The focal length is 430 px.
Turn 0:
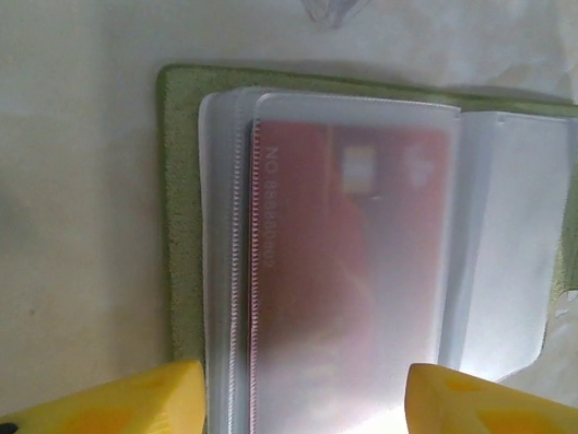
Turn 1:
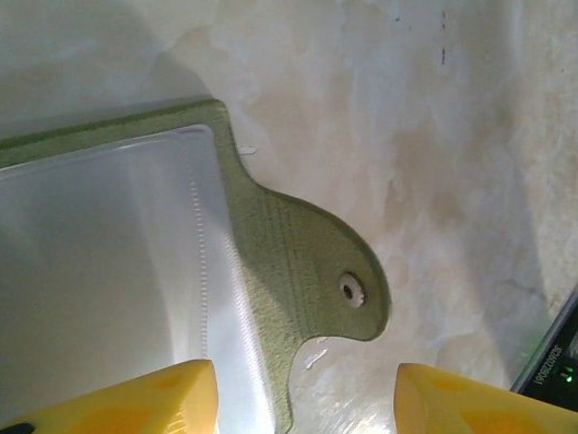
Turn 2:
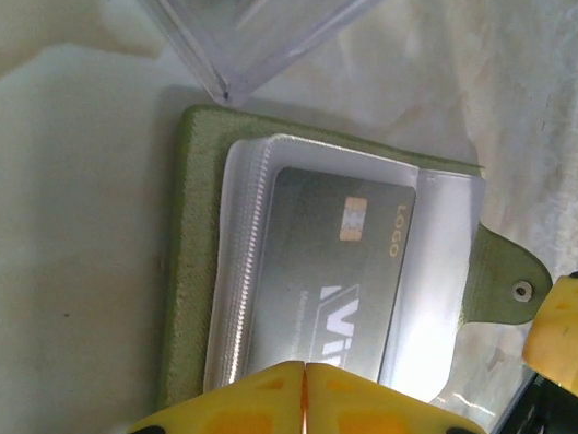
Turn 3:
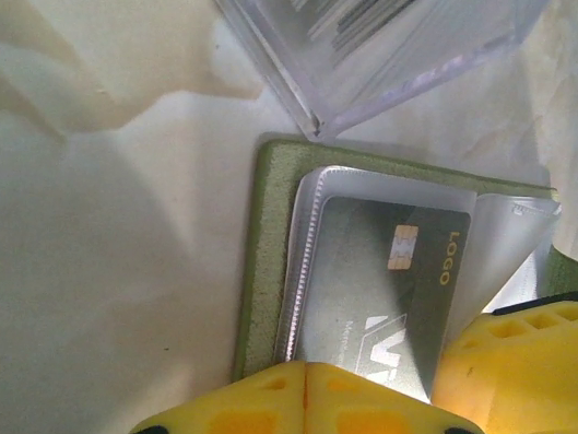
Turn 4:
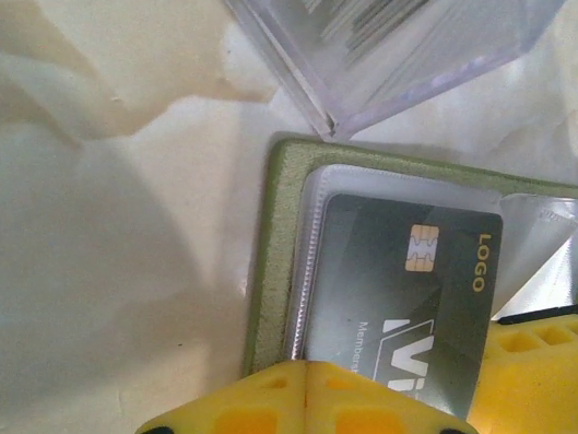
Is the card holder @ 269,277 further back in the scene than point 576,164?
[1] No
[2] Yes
[1]
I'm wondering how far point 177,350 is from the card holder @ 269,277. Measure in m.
0.022 m
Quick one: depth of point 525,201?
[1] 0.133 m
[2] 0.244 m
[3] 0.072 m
[1]
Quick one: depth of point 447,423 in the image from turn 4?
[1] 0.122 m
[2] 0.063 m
[2]
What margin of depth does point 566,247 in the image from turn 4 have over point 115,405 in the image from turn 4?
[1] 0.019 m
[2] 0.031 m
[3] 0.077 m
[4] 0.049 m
[3]
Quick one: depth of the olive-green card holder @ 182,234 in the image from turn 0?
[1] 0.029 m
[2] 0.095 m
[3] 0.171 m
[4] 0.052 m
[2]
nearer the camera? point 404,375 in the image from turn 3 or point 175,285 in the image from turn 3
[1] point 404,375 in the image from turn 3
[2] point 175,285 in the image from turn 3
[2]
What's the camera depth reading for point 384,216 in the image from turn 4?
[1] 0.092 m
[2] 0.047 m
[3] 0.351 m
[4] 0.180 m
[1]
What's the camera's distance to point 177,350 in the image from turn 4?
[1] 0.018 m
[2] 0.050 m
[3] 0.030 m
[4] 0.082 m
[4]
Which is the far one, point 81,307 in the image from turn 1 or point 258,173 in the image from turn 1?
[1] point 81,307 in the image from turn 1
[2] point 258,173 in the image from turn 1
[2]
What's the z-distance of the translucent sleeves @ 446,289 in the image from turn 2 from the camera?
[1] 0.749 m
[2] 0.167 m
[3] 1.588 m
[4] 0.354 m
[2]
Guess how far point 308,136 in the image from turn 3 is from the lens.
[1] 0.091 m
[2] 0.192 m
[1]
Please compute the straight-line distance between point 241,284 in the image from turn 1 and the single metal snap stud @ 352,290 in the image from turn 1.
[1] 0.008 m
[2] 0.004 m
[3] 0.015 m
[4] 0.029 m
[4]
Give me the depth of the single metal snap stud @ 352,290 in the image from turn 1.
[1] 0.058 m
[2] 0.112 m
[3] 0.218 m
[2]
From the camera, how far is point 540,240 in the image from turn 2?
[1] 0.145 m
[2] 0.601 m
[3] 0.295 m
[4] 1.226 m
[3]
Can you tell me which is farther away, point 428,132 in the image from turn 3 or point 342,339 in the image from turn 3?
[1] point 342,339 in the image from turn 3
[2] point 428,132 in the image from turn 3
[2]
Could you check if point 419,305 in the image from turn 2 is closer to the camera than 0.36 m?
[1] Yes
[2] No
[1]
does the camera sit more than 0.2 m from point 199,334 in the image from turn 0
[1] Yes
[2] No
[2]
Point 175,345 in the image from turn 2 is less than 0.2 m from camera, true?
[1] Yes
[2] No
[1]
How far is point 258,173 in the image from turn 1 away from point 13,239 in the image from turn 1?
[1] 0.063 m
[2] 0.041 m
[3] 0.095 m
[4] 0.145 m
[1]
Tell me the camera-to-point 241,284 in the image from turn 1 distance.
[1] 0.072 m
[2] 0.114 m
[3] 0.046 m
[2]
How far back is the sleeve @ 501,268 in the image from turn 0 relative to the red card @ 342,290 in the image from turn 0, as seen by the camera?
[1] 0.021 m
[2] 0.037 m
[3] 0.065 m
[2]
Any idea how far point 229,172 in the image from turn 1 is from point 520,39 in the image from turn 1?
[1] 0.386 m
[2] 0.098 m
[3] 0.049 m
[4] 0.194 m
[4]
